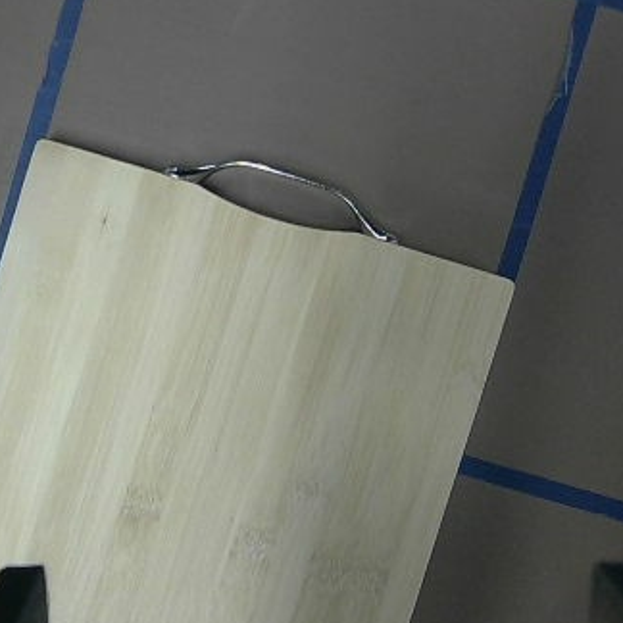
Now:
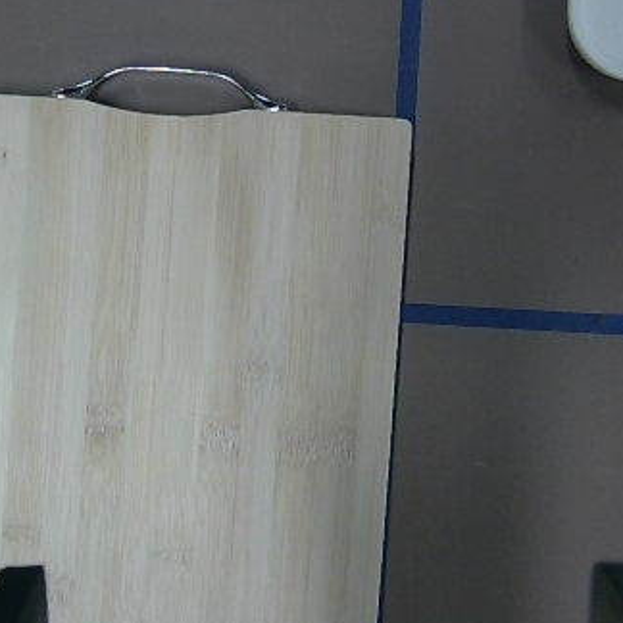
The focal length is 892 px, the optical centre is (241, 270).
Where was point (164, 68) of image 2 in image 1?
[281, 171]
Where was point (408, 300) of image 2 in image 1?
[469, 454]
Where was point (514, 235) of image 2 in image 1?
[586, 415]
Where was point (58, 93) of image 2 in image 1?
[172, 172]
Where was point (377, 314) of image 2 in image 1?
[437, 463]
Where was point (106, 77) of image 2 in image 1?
[222, 167]
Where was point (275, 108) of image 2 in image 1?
[383, 237]
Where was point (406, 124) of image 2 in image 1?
[509, 283]
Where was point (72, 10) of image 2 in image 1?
[203, 90]
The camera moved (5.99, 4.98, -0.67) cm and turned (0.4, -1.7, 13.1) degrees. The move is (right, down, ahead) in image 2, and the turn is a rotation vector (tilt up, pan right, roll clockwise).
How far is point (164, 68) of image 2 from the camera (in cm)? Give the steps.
Same point in image 1: (281, 171)
Lens distortion: small
Without the rotation = (281, 171) rotated by (-0.4, 1.7, -13.1) degrees = (284, 168)
Disparity in x = 284 - 164 = 120 px
Pixels from centre = 284 - 241 = 43 px
Depth = (focal length * move right - pixels from centre * move ahead) / disparity = (892 * 5.99 - 43 * (-0.67)) / 120 = (5343.08 - (-28.81)) / 120 = 5371.89 / 120 = 44.8 cm
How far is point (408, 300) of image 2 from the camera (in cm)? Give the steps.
Same point in image 1: (469, 454)
Lens distortion: small
Without the rotation = (469, 454) rotated by (-0.4, 1.7, -13.1) degrees = (534, 402)
Disparity in x = 534 - 408 = 126 px
Pixels from centre = 534 - 241 = 293 px
Depth = (focal length * move right - pixels from centre * move ahead) / disparity = (892 * 5.99 - 293 * (-0.67)) / 126 = (5343.08 - (-196.31)) / 126 = 5539.39 / 126 = 44.0 cm
